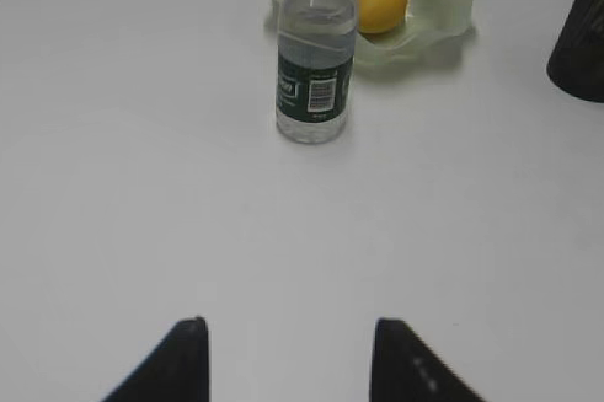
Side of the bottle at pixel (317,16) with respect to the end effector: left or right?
Right.
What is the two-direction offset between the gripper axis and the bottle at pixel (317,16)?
Right 2.5cm, up 4.1cm.
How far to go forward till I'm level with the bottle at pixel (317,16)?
33.9cm.
